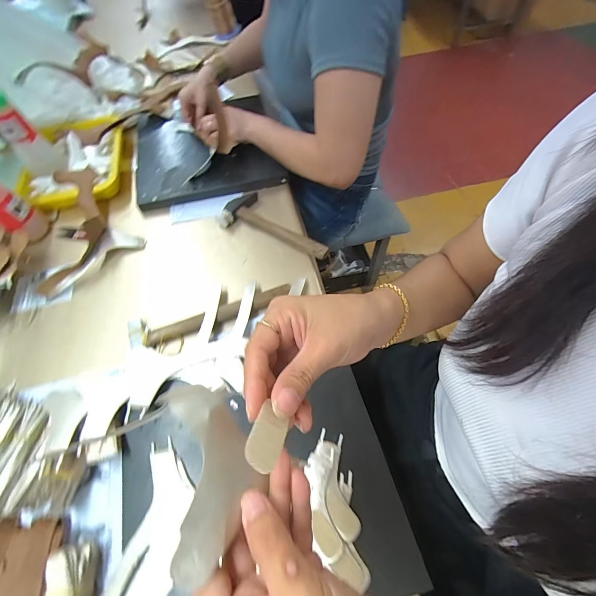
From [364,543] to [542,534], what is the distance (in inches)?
7.65

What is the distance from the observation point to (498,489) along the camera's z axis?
0.733ft

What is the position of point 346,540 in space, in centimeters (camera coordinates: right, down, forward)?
(4.9, 25.0, 32.7)

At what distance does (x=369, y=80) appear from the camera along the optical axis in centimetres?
43.0

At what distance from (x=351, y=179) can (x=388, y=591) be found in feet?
1.755

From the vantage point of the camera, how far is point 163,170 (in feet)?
2.053

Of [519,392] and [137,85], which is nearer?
[519,392]

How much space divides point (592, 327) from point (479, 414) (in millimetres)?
99

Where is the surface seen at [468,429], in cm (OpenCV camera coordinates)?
(13.6, 10.5, 25.1)

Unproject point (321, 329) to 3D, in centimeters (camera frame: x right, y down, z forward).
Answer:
(1.6, 2.1, 21.2)

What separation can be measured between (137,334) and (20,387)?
7.04 inches

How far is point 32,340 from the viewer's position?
483mm

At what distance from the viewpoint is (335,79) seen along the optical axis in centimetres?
41.2

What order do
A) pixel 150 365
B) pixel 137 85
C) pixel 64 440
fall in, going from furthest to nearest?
pixel 137 85 > pixel 150 365 > pixel 64 440

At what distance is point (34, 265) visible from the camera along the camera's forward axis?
0.554 meters

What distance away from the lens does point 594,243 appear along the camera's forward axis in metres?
0.171

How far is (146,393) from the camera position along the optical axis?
1.296 feet

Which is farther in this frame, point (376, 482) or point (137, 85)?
point (137, 85)

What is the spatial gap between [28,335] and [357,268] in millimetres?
923

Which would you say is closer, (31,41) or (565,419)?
(565,419)

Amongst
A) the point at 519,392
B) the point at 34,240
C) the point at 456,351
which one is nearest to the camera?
the point at 519,392

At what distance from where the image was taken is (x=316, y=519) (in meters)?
0.332

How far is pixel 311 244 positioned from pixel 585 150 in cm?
37.9
